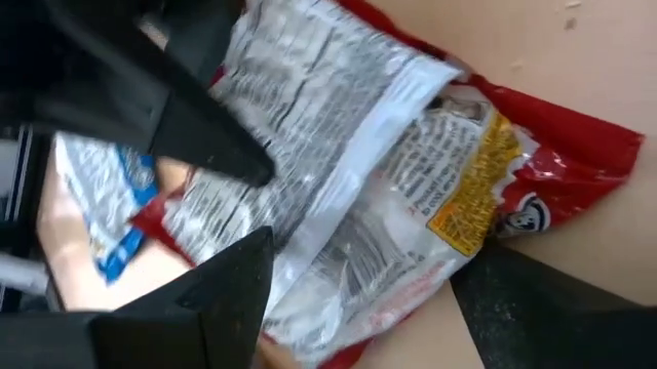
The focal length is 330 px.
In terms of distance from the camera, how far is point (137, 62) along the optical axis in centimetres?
8.3

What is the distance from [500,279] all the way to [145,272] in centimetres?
25.8

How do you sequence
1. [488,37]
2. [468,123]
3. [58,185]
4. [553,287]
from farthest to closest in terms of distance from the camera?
[58,185] > [488,37] > [468,123] > [553,287]

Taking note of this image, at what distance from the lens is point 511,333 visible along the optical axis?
0.239ft

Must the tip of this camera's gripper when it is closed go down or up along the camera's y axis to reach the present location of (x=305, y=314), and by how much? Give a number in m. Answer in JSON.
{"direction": "down", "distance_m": 0.021}

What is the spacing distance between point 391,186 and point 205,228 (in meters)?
0.069

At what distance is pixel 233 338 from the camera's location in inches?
2.74

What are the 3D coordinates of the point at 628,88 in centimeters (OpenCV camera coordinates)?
(7.7, -2.5, 8.4)

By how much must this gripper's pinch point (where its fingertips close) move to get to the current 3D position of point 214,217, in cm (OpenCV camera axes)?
(-5.1, -0.7, 0.8)

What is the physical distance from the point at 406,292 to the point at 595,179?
5.7cm

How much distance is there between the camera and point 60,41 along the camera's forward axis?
8.8 cm

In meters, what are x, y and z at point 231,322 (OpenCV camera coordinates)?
(-0.020, 0.029, 0.069)

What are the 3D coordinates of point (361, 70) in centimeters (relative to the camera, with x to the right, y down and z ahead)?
(1.0, -3.2, 9.4)

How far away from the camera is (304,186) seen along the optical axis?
0.100 metres

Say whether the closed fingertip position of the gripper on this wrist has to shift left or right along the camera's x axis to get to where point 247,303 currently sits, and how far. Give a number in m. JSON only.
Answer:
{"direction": "left", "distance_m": 0.029}

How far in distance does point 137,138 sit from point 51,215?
46.0cm

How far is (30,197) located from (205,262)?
539 millimetres

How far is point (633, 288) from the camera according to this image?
0.266ft

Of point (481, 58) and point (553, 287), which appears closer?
point (553, 287)

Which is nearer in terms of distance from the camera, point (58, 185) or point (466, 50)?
point (466, 50)

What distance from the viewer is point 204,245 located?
0.119 meters

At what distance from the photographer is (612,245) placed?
8.4 centimetres

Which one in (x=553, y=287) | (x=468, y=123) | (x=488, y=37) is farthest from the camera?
(x=488, y=37)

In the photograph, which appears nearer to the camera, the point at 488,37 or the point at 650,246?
the point at 650,246

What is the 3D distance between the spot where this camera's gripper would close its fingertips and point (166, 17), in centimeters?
11.5

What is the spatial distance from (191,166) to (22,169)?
505 millimetres

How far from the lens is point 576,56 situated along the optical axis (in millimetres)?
91
